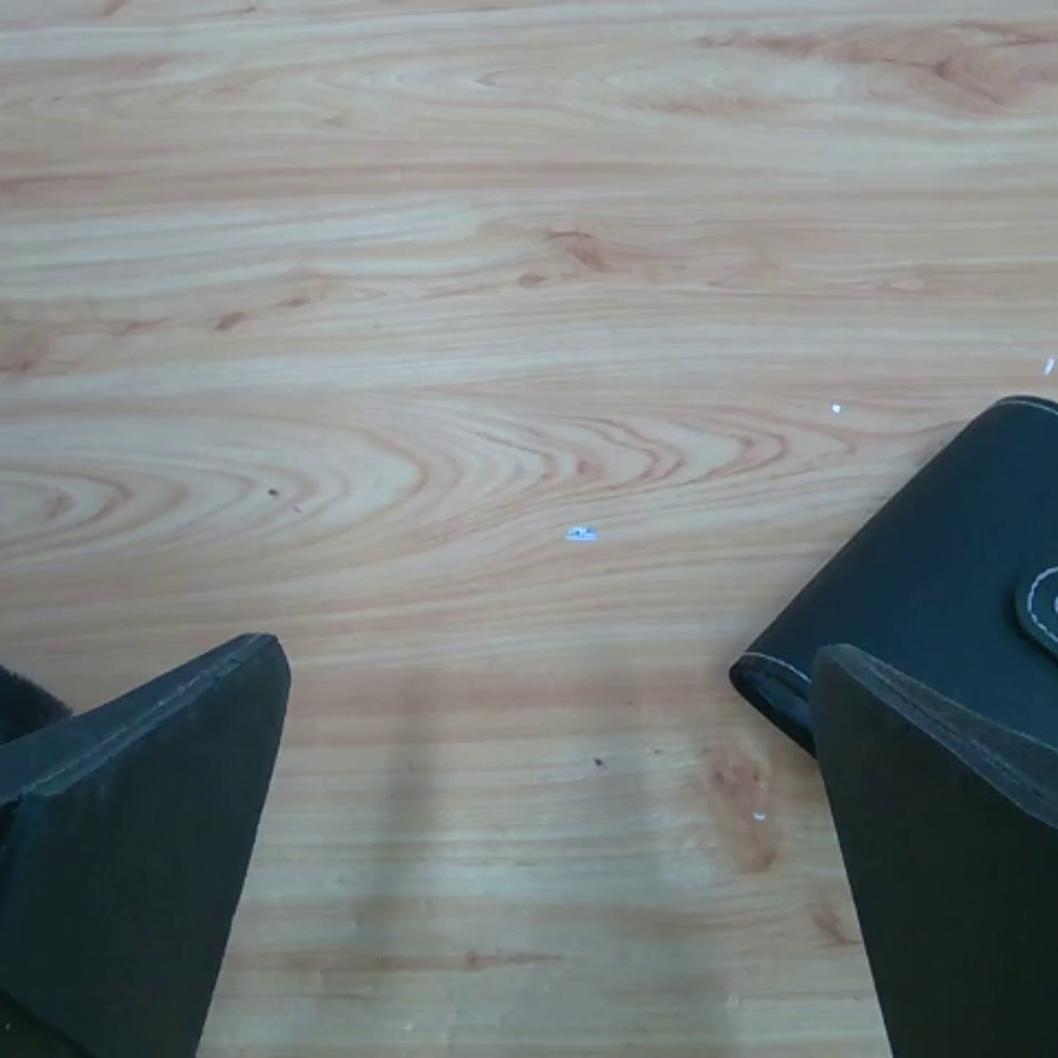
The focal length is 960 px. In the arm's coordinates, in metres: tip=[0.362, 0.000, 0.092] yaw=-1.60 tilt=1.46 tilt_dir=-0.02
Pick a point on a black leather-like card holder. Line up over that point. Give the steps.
Black leather-like card holder: at (1039, 583)
Going straight down, the gripper lands at: (563, 813)
Offset right in the image ≈ 0.103 m
Offset up in the image ≈ 0.038 m
Image right, in the arm's axes = (cos(yaw), sin(yaw)) = (cos(-1.60), sin(-1.60)) = (-0.029, -1.000)
Image up, in the arm's axes = (-sin(yaw), cos(yaw)) = (1.000, -0.029)
Move = offset right * image right + offset up * image up = 0.103 * (-0.029, -1.000) + 0.038 * (1.000, -0.029) = (0.035, -0.104) m
Goal = tip + move = (0.362, 0.000) + (0.035, -0.104) = (0.397, -0.104) m
Length of the move = sqrt(0.035^2 + (-0.104)^2) = 0.110 m
Already lined up (within 0.02 m)? 0.110 >= 0.02, so no
